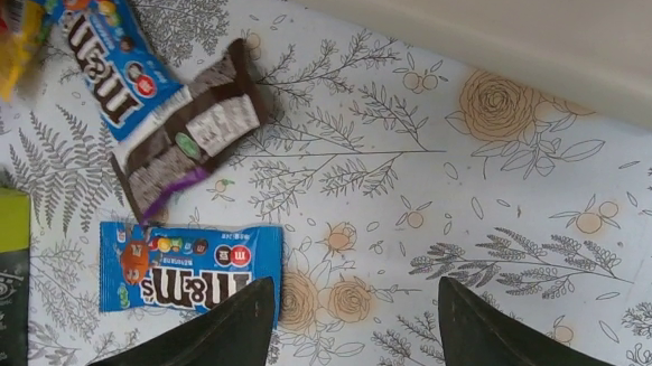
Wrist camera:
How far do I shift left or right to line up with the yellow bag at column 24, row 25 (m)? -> Left: 0.234 meters
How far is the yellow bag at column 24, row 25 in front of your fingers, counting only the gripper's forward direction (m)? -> 0.225 meters
